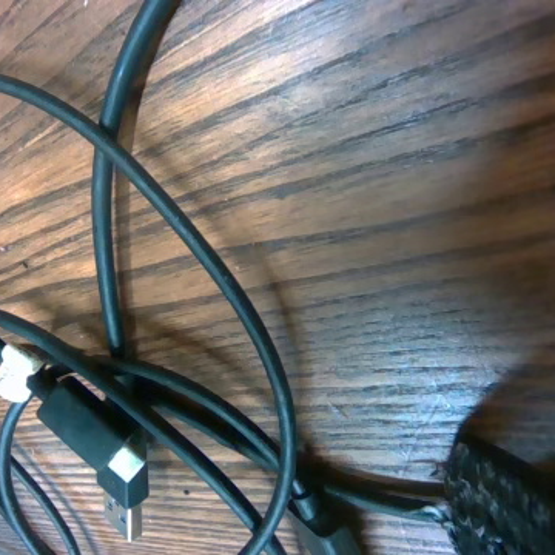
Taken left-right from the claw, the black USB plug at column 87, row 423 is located 28 mm to the left.
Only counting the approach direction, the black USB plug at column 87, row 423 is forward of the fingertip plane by 19 mm.
